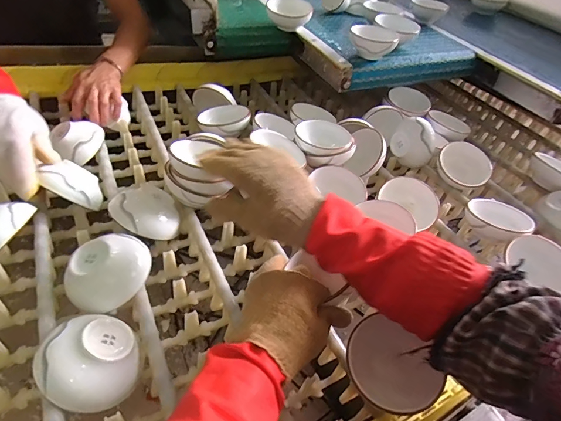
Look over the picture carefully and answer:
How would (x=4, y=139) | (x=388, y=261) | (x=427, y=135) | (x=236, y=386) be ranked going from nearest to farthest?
(x=236, y=386) → (x=388, y=261) → (x=4, y=139) → (x=427, y=135)

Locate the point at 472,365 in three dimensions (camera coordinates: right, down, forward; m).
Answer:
(0.174, 0.140, 0.301)

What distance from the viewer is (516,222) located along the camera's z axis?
1.923ft

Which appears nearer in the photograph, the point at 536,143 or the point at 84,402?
the point at 84,402

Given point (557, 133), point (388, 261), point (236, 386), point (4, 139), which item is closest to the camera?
point (236, 386)

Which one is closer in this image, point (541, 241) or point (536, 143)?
point (541, 241)

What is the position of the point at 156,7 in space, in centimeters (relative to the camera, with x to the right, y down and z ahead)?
(-41.1, -67.8, 117.0)

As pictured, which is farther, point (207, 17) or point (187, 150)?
point (207, 17)

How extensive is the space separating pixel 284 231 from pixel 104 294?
0.246m

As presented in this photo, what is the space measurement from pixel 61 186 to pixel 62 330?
0.228 metres

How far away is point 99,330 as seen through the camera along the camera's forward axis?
1.290 ft

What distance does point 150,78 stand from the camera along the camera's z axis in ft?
2.881

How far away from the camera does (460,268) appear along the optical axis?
1.078ft

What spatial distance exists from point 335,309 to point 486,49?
81.2 cm

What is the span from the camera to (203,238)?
538mm

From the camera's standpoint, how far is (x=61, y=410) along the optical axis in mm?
356

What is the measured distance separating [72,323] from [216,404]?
8.43 inches

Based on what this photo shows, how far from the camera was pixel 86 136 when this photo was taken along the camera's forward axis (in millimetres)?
645

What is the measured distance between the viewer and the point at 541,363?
248mm

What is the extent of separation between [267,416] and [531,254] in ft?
1.637

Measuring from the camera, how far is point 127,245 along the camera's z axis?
0.470 meters

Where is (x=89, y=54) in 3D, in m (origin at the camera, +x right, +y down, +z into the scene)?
(-0.469, -0.385, 0.873)

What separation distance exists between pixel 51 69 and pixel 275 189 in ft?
2.368
